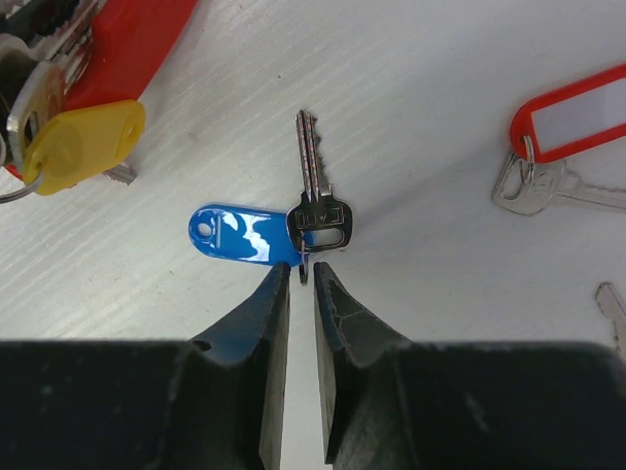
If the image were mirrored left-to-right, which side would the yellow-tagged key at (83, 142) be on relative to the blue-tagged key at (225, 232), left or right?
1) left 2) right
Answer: 2
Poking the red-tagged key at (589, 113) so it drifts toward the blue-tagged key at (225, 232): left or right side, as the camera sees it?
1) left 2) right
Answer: 2
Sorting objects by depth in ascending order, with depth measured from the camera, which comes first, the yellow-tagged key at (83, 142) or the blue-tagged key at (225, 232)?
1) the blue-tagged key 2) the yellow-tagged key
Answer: 2
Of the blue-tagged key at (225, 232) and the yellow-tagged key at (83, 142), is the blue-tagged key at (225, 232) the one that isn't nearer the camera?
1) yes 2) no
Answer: 1
